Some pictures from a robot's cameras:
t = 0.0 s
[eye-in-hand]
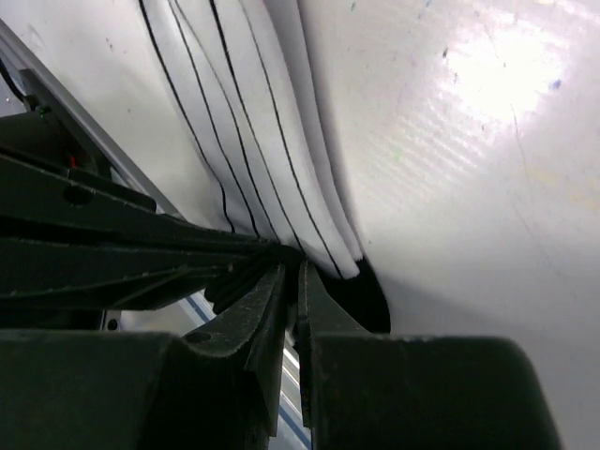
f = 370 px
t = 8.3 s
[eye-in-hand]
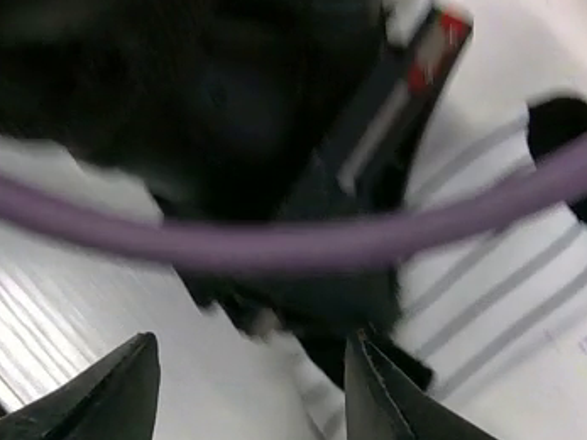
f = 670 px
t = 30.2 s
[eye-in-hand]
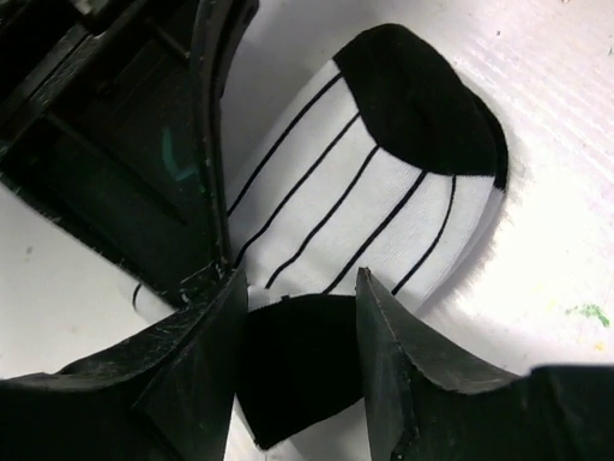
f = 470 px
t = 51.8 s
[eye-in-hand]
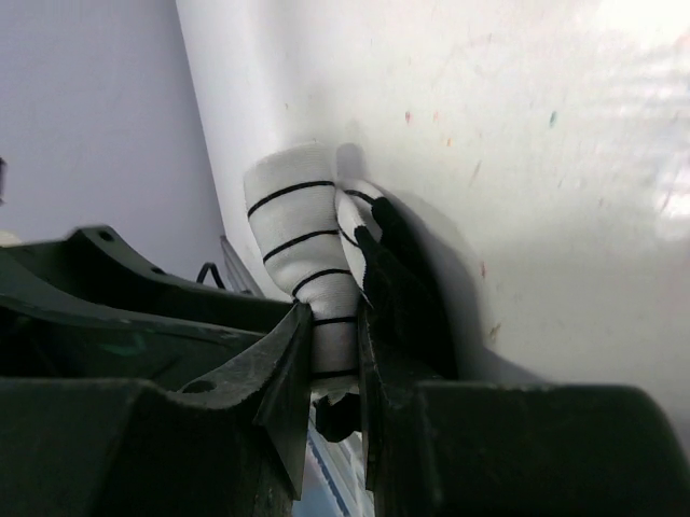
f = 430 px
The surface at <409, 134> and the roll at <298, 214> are 47 mm apart.
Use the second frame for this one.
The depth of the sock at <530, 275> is 265 mm.
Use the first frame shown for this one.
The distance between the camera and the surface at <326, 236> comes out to 136 mm.
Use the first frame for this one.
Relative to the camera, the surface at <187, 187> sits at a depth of 222 mm.
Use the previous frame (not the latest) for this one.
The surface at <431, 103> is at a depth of 154 mm.
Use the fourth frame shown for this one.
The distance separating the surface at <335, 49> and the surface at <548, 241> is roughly 91 mm.
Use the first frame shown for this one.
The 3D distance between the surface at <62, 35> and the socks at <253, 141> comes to 244 mm.
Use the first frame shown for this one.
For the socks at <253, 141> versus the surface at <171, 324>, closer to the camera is the socks at <253, 141>.
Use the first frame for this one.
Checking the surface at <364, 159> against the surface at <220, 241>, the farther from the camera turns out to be the surface at <220, 241>.
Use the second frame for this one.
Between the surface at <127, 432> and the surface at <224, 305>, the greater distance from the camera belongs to the surface at <224, 305>.
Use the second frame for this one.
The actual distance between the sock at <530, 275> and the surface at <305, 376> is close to 99 mm.
